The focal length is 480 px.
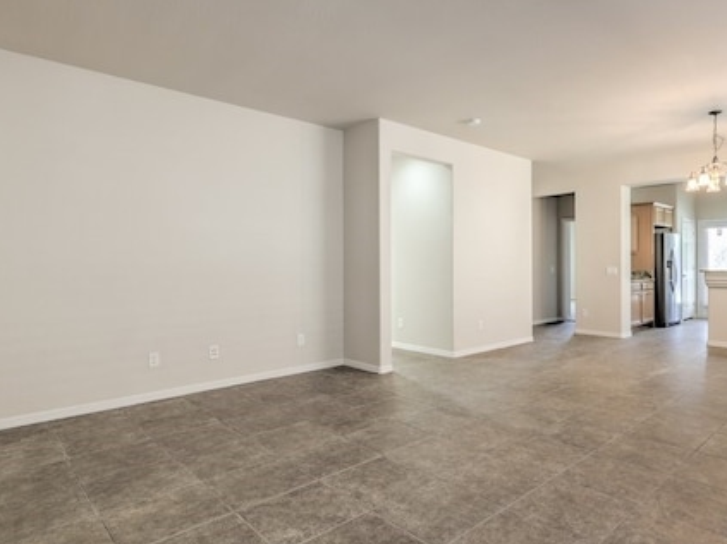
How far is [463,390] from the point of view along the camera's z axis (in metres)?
4.56

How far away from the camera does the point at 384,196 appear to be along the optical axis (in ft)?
17.2

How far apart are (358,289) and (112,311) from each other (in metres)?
2.40

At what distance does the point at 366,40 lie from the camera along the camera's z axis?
339cm

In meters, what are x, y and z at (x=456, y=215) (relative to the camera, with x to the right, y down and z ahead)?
(1.21, -0.73, 6.09)

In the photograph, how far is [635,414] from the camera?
3.69 meters

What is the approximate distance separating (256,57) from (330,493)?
3.11 m

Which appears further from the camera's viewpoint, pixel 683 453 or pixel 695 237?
pixel 695 237

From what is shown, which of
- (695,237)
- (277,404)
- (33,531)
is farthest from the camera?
(695,237)

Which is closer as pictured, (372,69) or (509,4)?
(509,4)

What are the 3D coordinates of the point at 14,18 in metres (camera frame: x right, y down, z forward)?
(-2.21, -1.64, 3.29)

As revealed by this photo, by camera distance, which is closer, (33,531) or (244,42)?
(33,531)

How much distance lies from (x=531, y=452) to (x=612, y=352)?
3.80 metres

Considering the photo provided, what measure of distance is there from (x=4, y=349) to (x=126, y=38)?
244 cm

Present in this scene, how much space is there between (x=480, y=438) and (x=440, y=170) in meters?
3.79

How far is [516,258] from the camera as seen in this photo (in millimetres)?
7011

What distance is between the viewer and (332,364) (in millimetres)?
5704

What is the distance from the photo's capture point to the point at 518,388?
4555mm

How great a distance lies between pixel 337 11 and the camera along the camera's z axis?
300cm

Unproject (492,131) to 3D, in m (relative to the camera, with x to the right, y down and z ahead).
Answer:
(1.55, -1.68, 5.60)

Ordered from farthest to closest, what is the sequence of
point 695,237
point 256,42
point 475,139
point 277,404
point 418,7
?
point 695,237
point 475,139
point 277,404
point 256,42
point 418,7

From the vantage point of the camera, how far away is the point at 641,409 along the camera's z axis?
150 inches

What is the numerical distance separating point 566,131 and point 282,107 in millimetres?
3265
